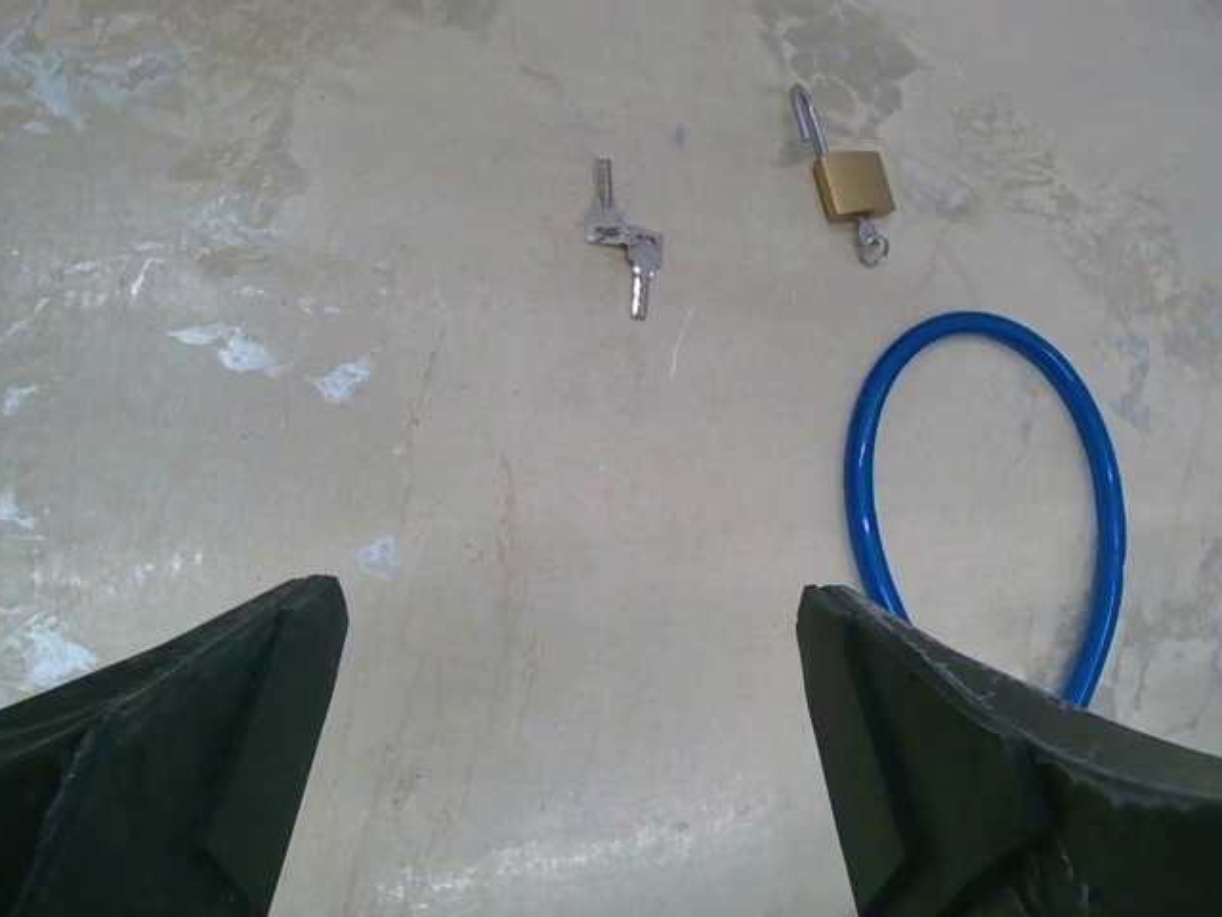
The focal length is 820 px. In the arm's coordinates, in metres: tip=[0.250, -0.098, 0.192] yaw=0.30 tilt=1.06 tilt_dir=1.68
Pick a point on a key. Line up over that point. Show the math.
Key: at (642, 253)
Where the gripper would land: (435, 609)
Offset right in the picture: about 0.083 m
Offset up in the picture: about 0.157 m
Picture right, in the arm's axes = (cos(yaw), sin(yaw)) = (cos(0.30), sin(0.30)) = (0.955, 0.296)
Picture up, in the arm's axes = (-sin(yaw), cos(yaw)) = (-0.296, 0.955)
Move = offset right * picture right + offset up * picture up = 0.083 * (0.955, 0.296) + 0.157 * (-0.296, 0.955) = (0.033, 0.175) m
New position = tip + move = (0.250, -0.098) + (0.033, 0.175) = (0.283, 0.077) m
Distance to move = sqrt(0.033^2 + 0.175^2) = 0.178 m
Lined up before moving (within 0.02 m)? 0.178 >= 0.02, so no
